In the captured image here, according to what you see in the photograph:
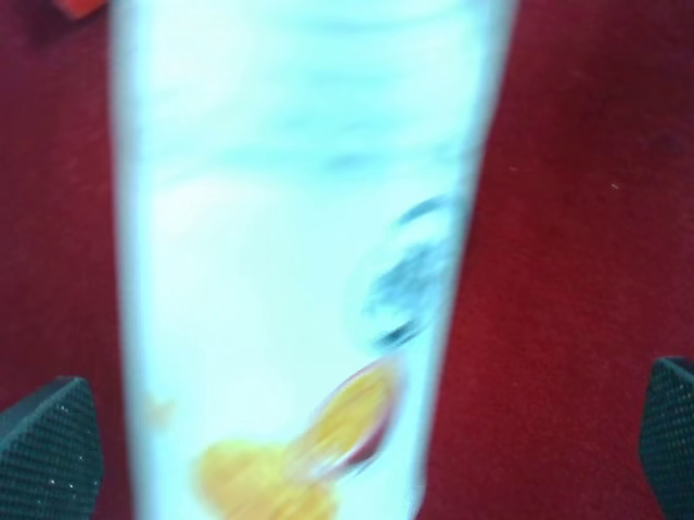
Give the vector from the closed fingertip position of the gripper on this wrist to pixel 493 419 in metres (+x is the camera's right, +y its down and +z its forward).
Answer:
(0.071, 0.055, 0.227)

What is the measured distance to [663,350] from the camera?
1.120ft

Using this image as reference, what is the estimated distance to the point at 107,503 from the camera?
37.3 cm

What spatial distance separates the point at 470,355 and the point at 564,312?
0.055 m

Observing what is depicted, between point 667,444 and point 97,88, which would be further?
point 97,88

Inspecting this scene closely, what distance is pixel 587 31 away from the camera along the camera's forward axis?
15.08 inches

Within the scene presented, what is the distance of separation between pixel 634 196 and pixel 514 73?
98 mm

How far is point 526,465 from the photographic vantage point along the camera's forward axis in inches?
13.41

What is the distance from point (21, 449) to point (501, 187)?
1.032 ft

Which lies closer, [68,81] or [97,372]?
[97,372]

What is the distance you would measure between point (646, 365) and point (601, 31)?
0.189 m

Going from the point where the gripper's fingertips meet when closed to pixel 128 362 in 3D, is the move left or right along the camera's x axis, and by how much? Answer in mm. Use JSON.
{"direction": "left", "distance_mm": 133}

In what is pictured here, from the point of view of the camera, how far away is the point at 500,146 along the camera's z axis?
37.7 centimetres

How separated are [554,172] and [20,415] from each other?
32.2 cm

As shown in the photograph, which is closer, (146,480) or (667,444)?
(667,444)

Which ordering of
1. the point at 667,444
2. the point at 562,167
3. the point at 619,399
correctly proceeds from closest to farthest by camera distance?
the point at 667,444 → the point at 619,399 → the point at 562,167

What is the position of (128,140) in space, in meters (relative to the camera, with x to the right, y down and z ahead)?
(-0.139, -0.076, 0.417)

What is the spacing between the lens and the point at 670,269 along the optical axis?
0.349 metres

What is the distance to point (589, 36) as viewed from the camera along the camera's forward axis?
38.2 cm

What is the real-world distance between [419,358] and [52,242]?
236mm

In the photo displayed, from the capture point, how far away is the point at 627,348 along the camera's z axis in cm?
34.4

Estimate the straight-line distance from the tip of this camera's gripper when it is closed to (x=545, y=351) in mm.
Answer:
252

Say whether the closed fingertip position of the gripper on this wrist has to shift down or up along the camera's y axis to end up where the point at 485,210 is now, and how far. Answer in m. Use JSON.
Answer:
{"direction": "up", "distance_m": 0.056}

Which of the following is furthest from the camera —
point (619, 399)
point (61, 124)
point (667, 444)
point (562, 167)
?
point (61, 124)

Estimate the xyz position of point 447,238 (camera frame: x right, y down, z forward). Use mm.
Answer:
(54, -13, 369)

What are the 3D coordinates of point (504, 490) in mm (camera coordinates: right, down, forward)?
(79, 117, 340)

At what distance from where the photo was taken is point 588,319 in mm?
350
